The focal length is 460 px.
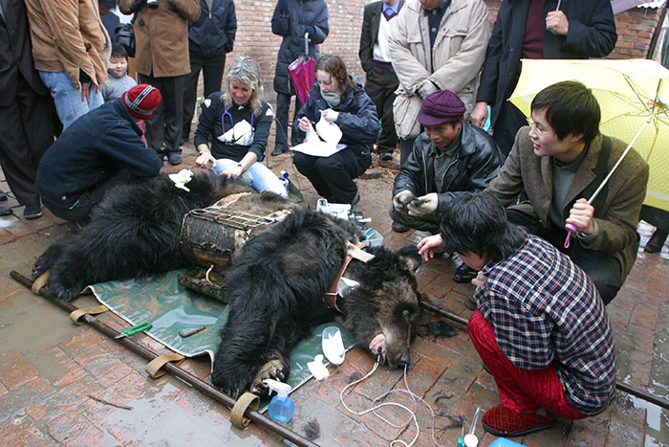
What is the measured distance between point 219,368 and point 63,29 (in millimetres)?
3607

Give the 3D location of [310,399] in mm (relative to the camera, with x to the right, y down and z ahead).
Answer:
(-145, 1047, 2719)

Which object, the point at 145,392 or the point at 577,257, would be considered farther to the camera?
the point at 577,257

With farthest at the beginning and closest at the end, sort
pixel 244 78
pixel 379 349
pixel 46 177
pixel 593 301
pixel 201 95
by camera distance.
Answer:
1. pixel 201 95
2. pixel 244 78
3. pixel 46 177
4. pixel 379 349
5. pixel 593 301

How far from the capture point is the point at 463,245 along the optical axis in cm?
246

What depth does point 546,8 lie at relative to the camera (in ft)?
14.4

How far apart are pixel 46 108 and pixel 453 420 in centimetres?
472

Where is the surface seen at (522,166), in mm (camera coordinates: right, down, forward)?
(1411, -431, 3432)

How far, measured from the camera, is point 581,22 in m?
4.31

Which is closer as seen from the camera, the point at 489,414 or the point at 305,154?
the point at 489,414

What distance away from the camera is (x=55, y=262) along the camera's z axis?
11.6ft

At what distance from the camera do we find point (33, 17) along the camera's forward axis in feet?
13.9

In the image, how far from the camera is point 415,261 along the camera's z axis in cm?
346

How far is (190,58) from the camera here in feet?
22.1

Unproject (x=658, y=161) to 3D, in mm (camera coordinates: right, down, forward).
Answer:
(2071, -396, 2914)

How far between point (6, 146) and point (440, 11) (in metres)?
4.57

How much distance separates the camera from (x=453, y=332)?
342 cm

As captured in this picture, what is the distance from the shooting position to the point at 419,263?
3.47 m

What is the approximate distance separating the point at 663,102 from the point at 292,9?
5539 mm

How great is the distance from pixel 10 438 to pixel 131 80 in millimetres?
4555

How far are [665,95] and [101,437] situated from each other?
3739mm

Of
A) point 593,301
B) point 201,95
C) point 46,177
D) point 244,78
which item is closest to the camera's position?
point 593,301

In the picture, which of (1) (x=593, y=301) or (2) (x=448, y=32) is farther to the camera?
(2) (x=448, y=32)
